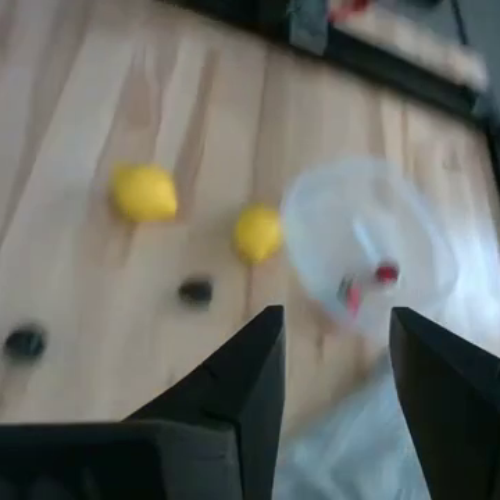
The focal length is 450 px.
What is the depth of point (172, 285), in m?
0.366
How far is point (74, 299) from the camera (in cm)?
32.9
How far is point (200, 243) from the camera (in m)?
0.393
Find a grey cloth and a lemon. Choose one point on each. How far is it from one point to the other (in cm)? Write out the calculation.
Grey cloth: pixel (346, 460), depth ≈ 33.8 cm
Lemon: pixel (143, 186), depth ≈ 35.4 cm
Offset in the image plane ≈ 26.0 cm
Depth offset = 35.4 - 33.8 = 1.6 cm
Total distance = sqrt(offset in the image plane^2 + depth offset^2) = sqrt(26.0^2 + 1.6^2) = 26.0 cm
